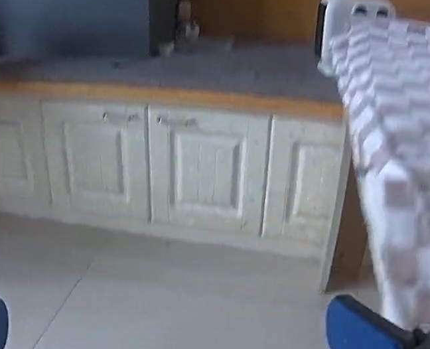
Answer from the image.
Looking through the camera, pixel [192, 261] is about 1.44 meters away.
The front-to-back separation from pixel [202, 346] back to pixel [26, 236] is 0.38 meters.
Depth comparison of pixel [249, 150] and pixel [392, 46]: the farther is pixel [249, 150].
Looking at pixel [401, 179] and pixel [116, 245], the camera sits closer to pixel [401, 179].
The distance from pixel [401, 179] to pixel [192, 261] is 1.15 meters.
